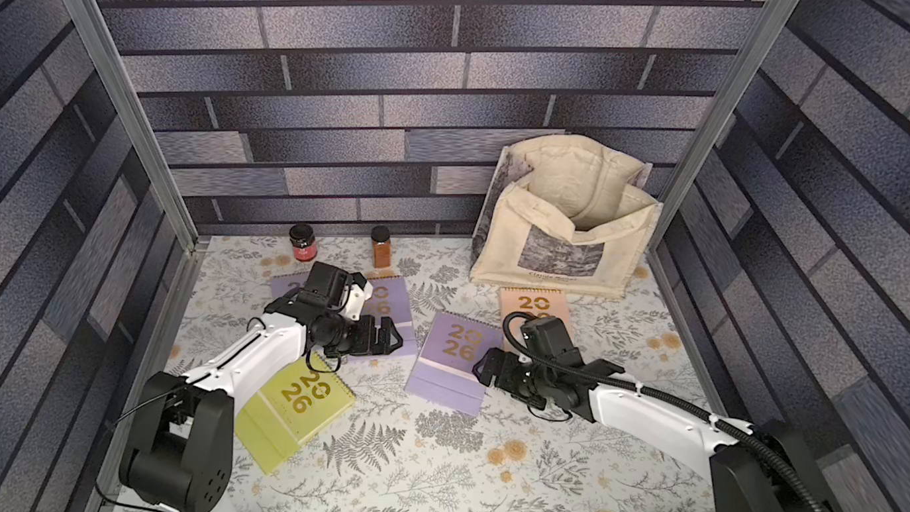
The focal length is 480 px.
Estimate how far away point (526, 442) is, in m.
0.901
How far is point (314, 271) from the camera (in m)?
0.741
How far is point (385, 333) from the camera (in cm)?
80.7
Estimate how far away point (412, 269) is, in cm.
117.3
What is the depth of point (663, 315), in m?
1.084
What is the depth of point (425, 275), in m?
1.162
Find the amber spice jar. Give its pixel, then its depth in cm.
(380, 234), 110.7 cm
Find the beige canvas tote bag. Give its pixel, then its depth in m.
(576, 213), 1.122 m
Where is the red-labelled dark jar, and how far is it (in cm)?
(303, 242), 113.0 cm
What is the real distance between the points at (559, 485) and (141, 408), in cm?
70.6
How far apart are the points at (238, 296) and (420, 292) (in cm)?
42.4
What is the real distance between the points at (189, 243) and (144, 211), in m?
0.199
